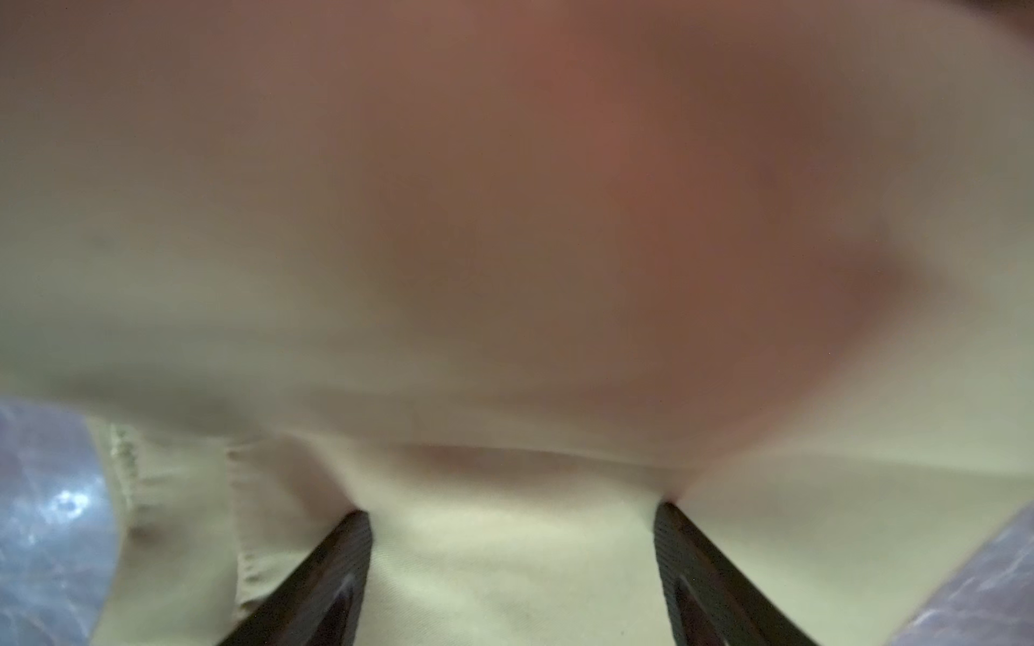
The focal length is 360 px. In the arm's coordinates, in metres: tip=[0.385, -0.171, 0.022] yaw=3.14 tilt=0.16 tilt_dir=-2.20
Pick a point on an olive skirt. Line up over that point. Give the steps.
Olive skirt: at (503, 571)
Going straight down, the gripper lands at: (512, 514)
Error right in the picture ≈ -0.003 m
Error up in the picture ≈ -0.019 m
Picture right, in the arm's axes = (cos(yaw), sin(yaw)) = (cos(3.14), sin(3.14)) = (-1.000, 0.002)
Picture up, in the arm's axes = (-sin(yaw), cos(yaw)) = (-0.002, -1.000)
Move = error right × picture right + error up × picture up = -0.003 × (-1.000, 0.002) + (-0.019) × (-0.002, -1.000) = (0.003, 0.019) m
New position = tip + move = (0.385, -0.171) + (0.003, 0.019) = (0.388, -0.152) m
Distance to move = √(0.003² + 0.019²) = 0.019 m
Lined up already (within 0.02 m)? 0.019 < 0.02, so yes
